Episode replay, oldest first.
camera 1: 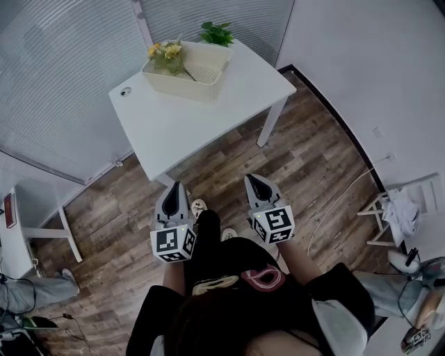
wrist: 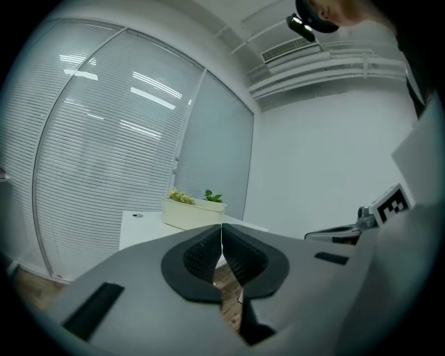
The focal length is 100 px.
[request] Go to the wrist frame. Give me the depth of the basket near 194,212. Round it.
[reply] about 50cm
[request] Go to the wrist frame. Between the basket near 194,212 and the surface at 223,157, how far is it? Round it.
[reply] about 84cm
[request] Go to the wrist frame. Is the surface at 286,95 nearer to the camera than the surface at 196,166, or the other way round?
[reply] the surface at 196,166
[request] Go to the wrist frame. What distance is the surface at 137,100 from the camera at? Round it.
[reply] about 56cm
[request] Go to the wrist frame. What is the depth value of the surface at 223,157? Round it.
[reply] about 121cm
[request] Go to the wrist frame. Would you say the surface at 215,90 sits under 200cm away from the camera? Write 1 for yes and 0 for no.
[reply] 1
